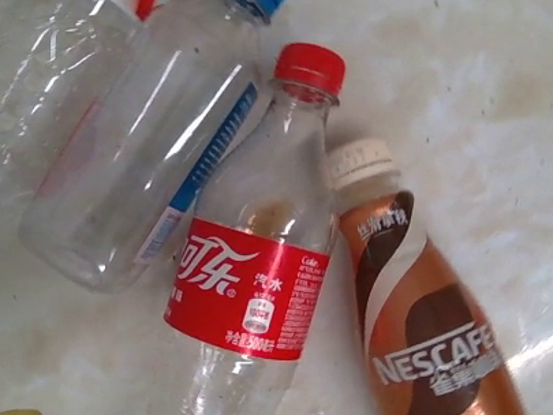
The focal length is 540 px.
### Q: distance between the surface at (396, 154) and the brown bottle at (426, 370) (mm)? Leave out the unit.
108

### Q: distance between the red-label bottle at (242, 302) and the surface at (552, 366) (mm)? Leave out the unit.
162

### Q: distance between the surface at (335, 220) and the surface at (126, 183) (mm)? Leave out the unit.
89

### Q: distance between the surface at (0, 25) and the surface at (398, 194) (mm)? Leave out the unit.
183

